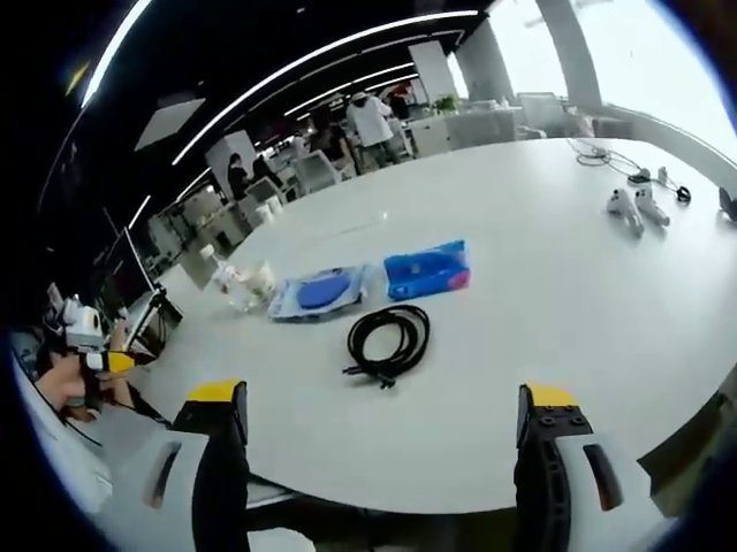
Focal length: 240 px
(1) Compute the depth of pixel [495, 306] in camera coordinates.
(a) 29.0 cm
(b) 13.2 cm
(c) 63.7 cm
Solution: (a)
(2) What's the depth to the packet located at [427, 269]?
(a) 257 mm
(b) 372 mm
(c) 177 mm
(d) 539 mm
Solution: (b)
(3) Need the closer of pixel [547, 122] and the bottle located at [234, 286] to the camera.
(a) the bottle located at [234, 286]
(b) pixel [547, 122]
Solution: (a)
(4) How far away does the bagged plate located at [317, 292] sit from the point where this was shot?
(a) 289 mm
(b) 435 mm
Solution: (b)
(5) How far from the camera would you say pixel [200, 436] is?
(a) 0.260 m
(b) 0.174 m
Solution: (a)
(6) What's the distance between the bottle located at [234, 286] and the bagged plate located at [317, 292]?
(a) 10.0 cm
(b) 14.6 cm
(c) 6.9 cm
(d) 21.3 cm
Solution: (d)
